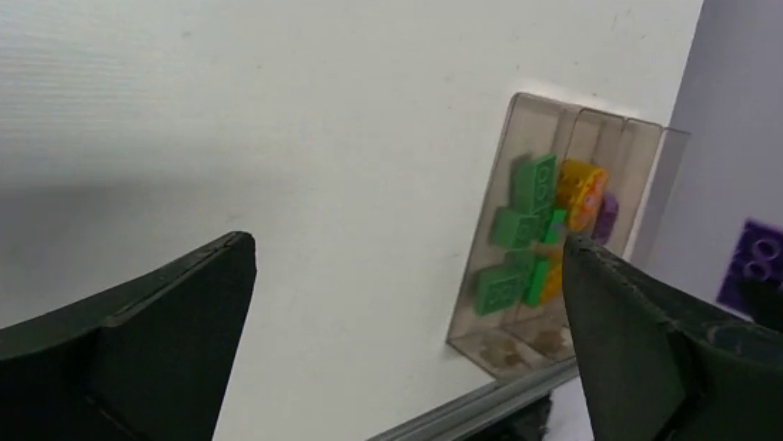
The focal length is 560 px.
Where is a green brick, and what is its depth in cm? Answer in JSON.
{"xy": [536, 174], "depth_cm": 46.0}
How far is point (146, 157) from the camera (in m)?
0.268
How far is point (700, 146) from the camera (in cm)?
70.9
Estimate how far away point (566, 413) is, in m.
0.731
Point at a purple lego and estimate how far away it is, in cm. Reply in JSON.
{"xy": [768, 249], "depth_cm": 35.5}
